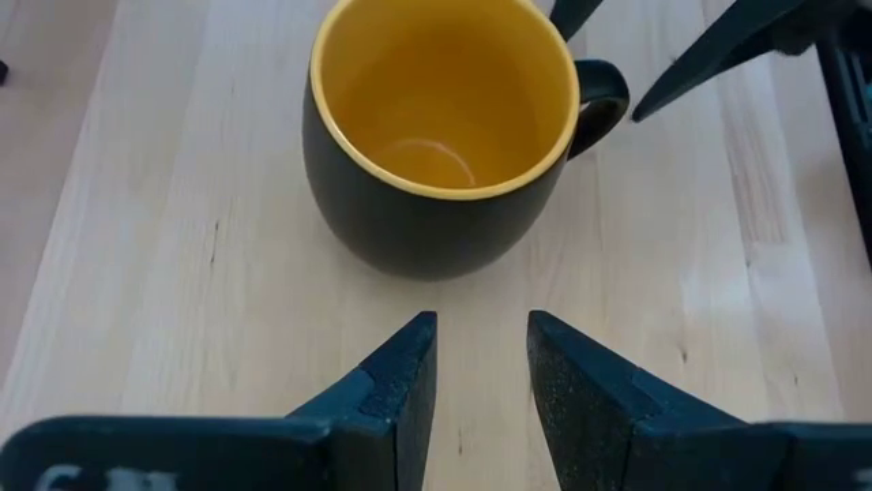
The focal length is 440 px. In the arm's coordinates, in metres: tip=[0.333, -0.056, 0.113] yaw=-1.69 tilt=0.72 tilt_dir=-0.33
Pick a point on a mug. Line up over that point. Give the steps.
Mug: pixel (446, 127)
Spot straight below the gripper: (421, 368)
Gap right in the image ≈ 0.005 m
Gap up in the image ≈ 0.103 m
Image right, in the arm's axes = (cos(yaw), sin(yaw)) = (cos(-1.69), sin(-1.69)) = (-0.119, -0.993)
Image up, in the arm's axes = (-sin(yaw), cos(yaw)) = (0.993, -0.119)
Move = gap right × image right + gap up × image up = 0.005 × (-0.119, -0.993) + 0.103 × (0.993, -0.119) = (0.102, -0.017) m
Goal = tip + move = (0.333, -0.056) + (0.102, -0.017) = (0.435, -0.073) m
Length of the move = √(0.102² + (-0.017)²) = 0.103 m
Already lined up (within 0.02 m)? 0.103 ≥ 0.02, so no
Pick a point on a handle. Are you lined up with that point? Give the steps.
Handle: pixel (601, 79)
Spot straight below the gripper: (421, 368)
Gap right in the image ≈ 0.055 m
Gap up in the image ≈ 0.097 m
Image right, in the arm's axes = (cos(yaw), sin(yaw)) = (cos(-1.69), sin(-1.69)) = (-0.119, -0.993)
Image up, in the arm's axes = (-sin(yaw), cos(yaw)) = (0.993, -0.119)
Move = gap right × image right + gap up × image up = 0.055 × (-0.119, -0.993) + 0.097 × (0.993, -0.119) = (0.090, -0.066) m
Goal = tip + move = (0.333, -0.056) + (0.090, -0.066) = (0.423, -0.122) m
Length of the move = √(0.090² + (-0.066)²) = 0.112 m
Lined up (within 0.02 m)? 0.112 ≥ 0.02, so no
